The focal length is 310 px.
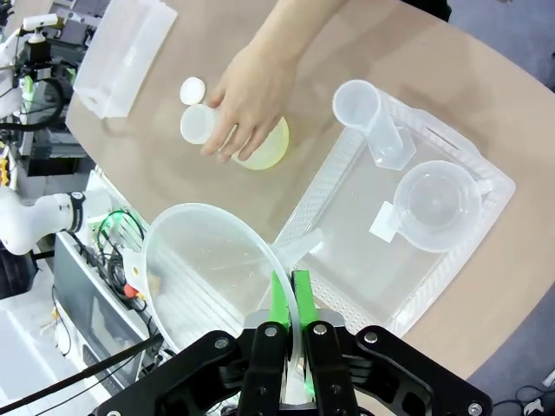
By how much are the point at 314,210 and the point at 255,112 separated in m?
0.173

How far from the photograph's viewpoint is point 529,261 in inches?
13.42

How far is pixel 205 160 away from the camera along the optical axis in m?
0.561

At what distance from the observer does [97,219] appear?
85.7cm

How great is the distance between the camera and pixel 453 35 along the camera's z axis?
14.08 inches

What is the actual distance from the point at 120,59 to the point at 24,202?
0.463 metres

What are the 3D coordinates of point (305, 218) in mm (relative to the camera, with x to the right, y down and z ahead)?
(38, 8, 447)

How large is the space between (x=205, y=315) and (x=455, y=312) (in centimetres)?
38.0

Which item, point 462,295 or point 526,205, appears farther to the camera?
point 462,295

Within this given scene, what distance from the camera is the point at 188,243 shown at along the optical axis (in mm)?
168

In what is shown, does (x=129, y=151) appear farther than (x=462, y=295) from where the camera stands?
Yes

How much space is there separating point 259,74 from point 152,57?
0.423 m

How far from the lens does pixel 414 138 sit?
0.406 meters

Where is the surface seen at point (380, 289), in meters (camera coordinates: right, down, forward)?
(0.150, 0.113, 0.444)

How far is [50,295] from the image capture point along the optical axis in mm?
2361

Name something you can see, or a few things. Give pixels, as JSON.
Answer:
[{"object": "measuring cylinder", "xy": [369, 116]}, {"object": "beaker", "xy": [434, 203]}]

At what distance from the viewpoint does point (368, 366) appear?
9.3 cm

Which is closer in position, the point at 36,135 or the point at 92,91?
the point at 92,91
